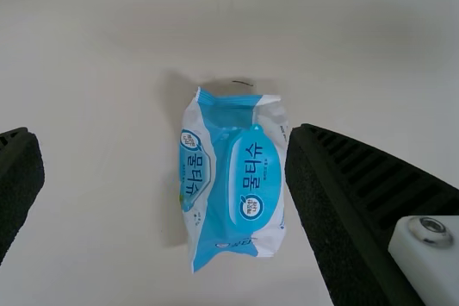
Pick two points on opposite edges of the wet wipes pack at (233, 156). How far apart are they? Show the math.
True size ~ 12.8 cm
Edges: (233, 96), (233, 251)
Size in pixels = 251 - 96 = 155 px
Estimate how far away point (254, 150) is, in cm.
25.3
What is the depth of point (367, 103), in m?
0.380
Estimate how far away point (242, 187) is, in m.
0.253
